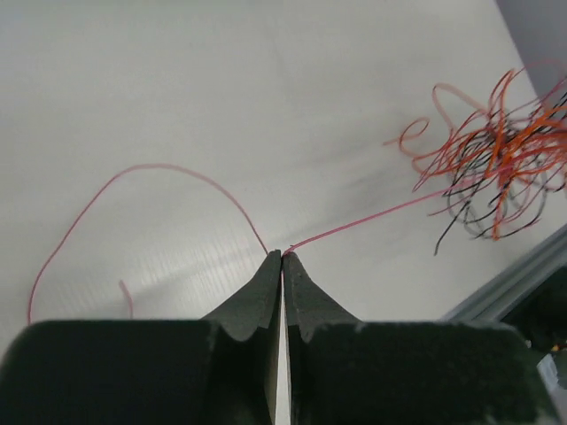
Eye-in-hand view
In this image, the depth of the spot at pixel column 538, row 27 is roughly 636 millimeters.
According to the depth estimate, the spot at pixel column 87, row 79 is 286 millimeters from the camera.
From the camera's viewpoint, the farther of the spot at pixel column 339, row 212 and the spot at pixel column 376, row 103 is the spot at pixel column 376, row 103.
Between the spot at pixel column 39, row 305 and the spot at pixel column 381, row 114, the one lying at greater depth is the spot at pixel column 381, row 114.
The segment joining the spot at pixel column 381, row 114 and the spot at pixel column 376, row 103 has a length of 16 millimeters.
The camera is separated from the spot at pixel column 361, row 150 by 403 millimeters.
